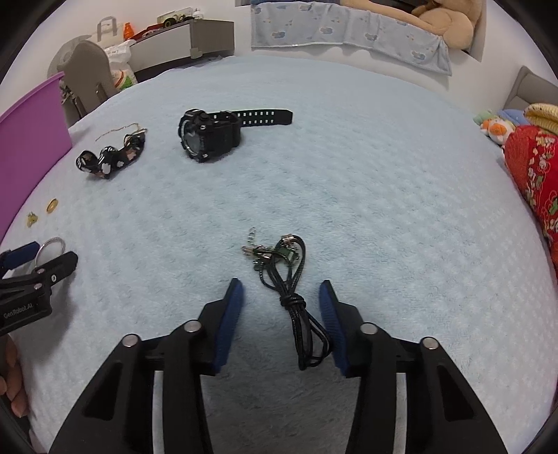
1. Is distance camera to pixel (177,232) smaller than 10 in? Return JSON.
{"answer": true}
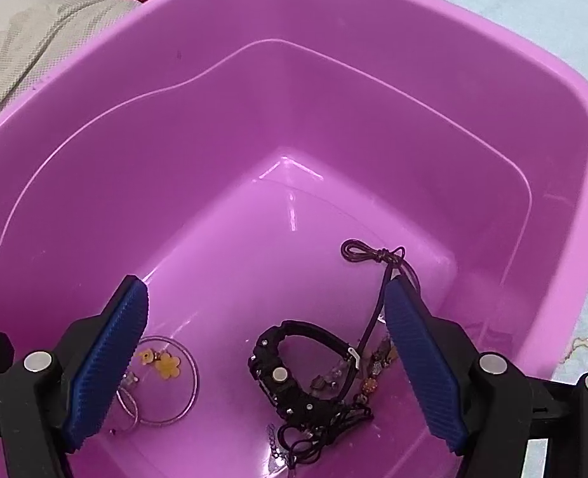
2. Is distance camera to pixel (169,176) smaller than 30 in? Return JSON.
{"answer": true}
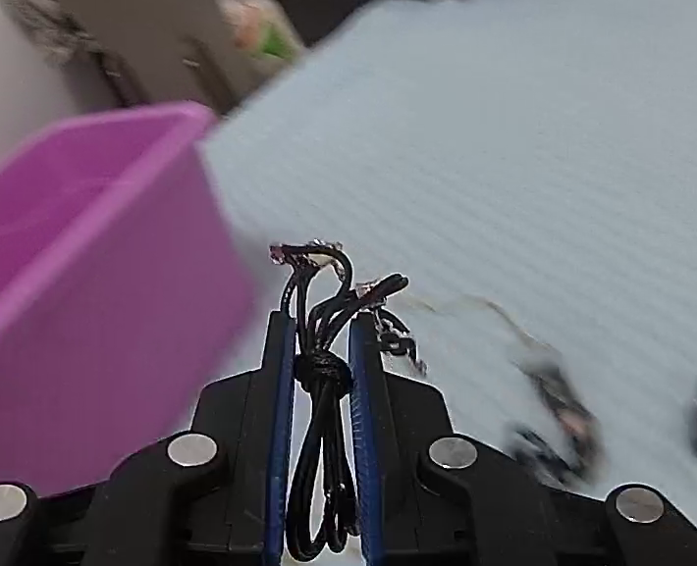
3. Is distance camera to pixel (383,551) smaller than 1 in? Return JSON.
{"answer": false}
